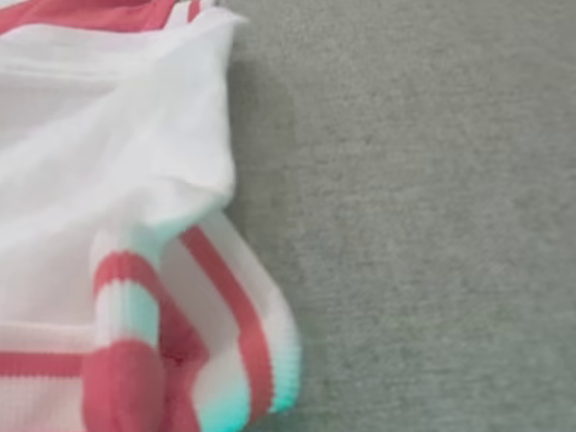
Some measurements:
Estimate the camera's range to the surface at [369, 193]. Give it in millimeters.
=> That's 145 mm.
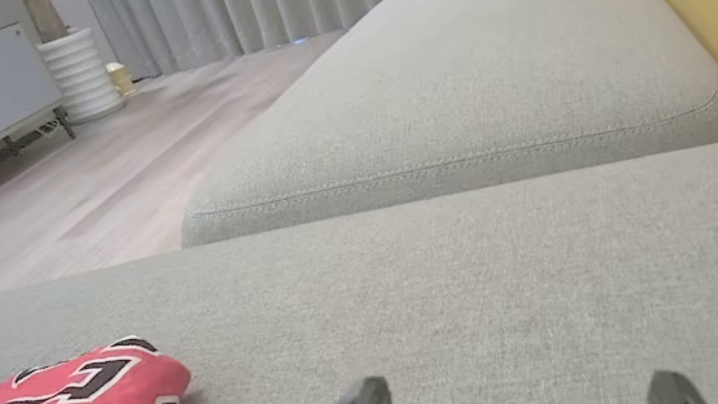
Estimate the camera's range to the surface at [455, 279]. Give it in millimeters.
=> That's 282 mm.
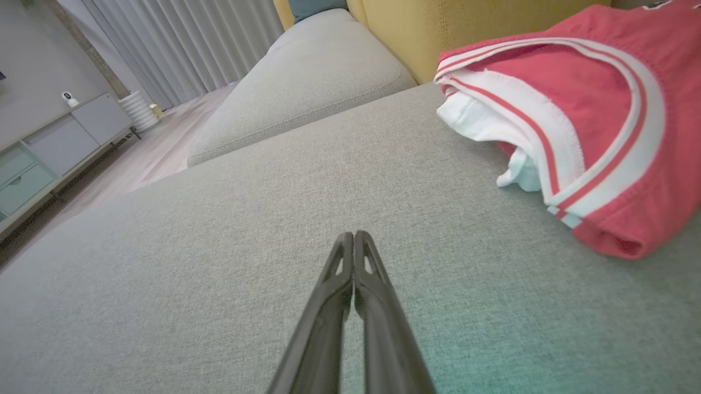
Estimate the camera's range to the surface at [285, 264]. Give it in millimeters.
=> That's 183 mm.
